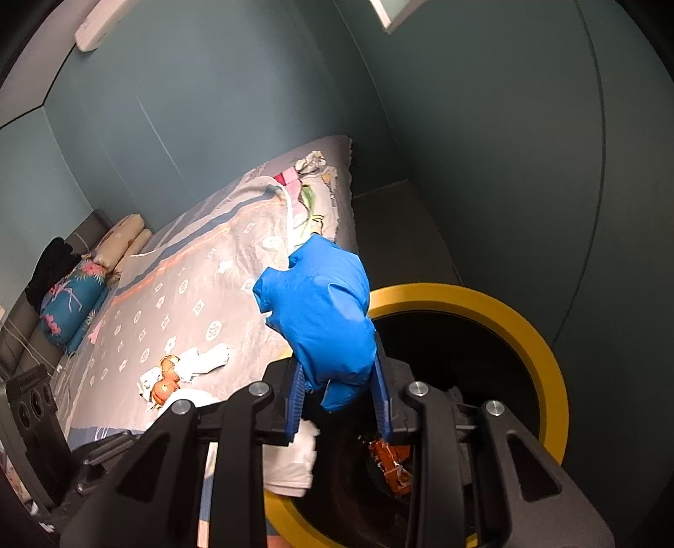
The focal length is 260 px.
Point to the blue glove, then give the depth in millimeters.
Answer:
[324,312], 89 millimeters

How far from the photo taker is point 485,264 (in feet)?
1.89

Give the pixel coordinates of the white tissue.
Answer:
(294, 459)

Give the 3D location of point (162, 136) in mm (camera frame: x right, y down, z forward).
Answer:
(-1261, -990, 1349)

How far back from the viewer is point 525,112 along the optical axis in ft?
0.61

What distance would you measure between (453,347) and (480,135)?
344mm

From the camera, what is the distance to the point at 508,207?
0.35 metres

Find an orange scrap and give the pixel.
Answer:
(391,463)

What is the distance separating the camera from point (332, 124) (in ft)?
4.55

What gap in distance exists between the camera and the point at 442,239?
107.9 cm

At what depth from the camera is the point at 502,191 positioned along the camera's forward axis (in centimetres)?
34.9

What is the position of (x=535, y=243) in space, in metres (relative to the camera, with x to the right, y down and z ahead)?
(0.281, -0.044, 0.287)

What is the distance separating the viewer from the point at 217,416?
67mm

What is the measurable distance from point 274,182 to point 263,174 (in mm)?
592

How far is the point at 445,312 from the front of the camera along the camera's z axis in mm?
233

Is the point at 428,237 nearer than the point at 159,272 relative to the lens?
No

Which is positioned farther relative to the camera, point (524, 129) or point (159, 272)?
point (159, 272)

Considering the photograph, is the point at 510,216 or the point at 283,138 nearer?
the point at 510,216

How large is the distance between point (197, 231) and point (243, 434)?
97.7cm

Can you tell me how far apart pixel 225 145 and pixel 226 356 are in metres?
1.57
